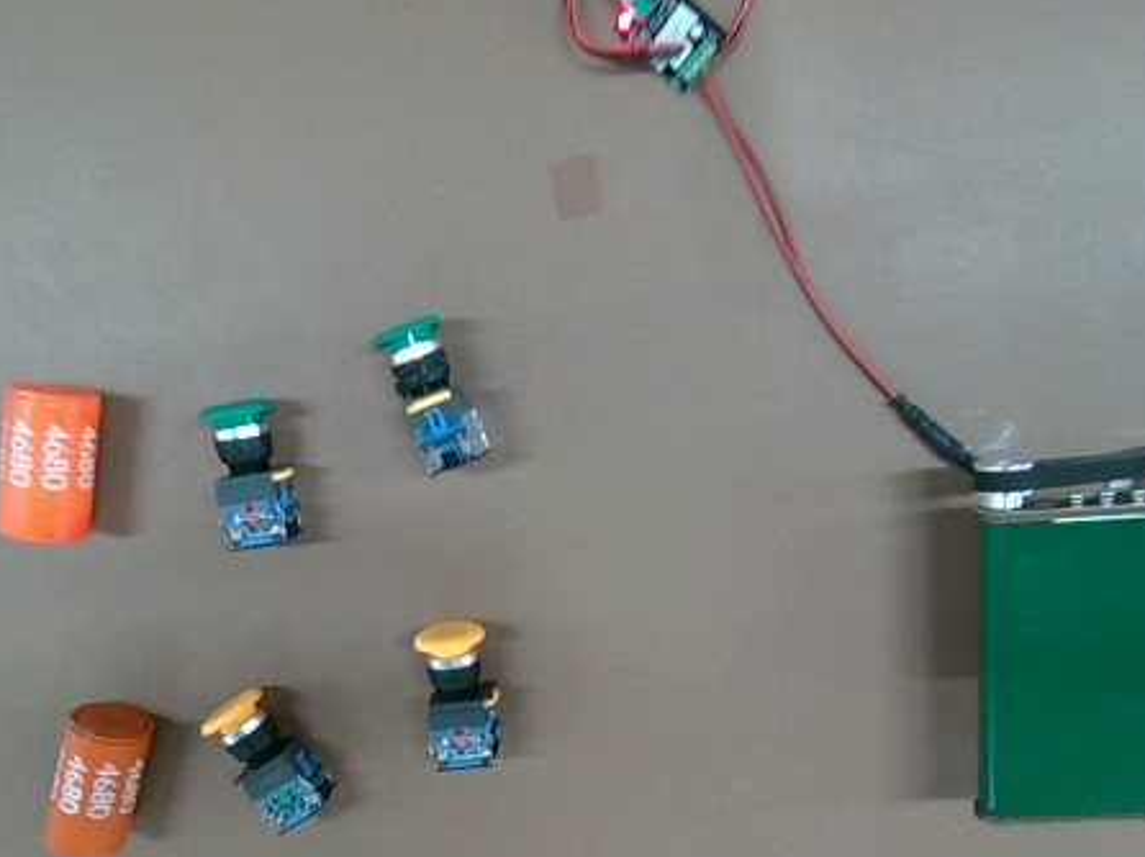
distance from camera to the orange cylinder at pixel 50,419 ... 51.5 cm
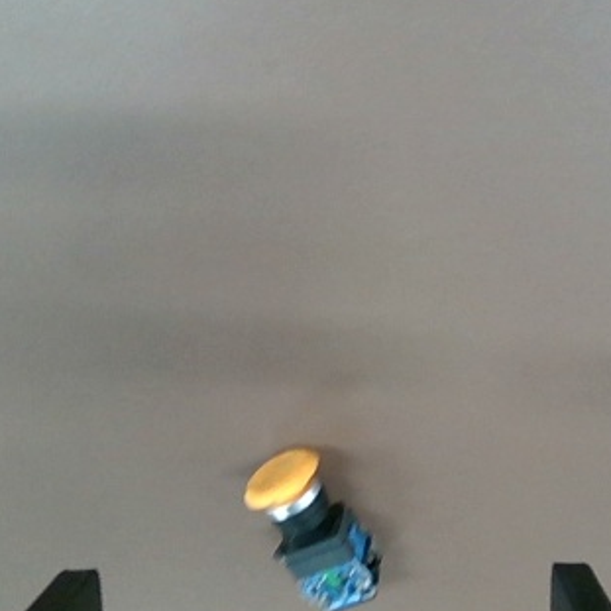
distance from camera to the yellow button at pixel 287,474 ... 36.2 cm
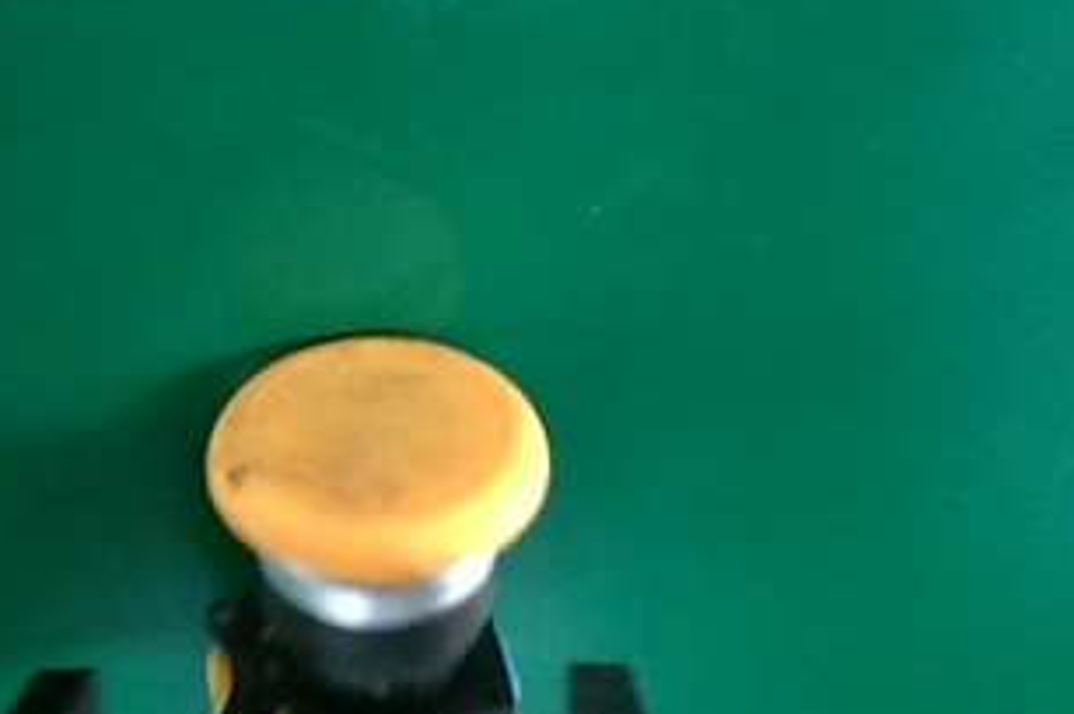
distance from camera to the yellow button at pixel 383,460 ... 15.9 cm
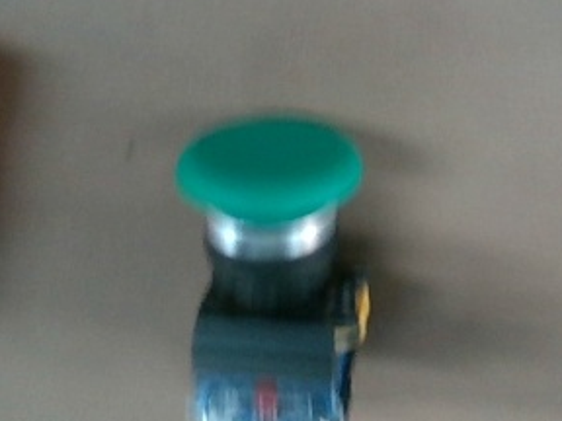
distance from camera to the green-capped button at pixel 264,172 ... 15.9 cm
